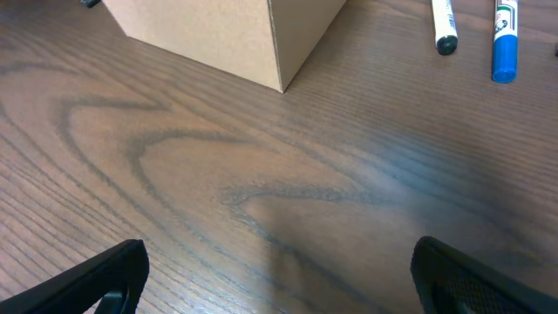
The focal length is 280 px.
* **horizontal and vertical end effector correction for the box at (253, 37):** 17 millimeters left / 64 millimeters up
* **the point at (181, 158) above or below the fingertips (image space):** above
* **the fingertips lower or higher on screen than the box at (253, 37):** lower
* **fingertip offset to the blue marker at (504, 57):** 175 millimeters right / 51 millimeters up / 157 millimeters forward
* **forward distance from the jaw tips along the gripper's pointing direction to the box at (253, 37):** 142 millimeters
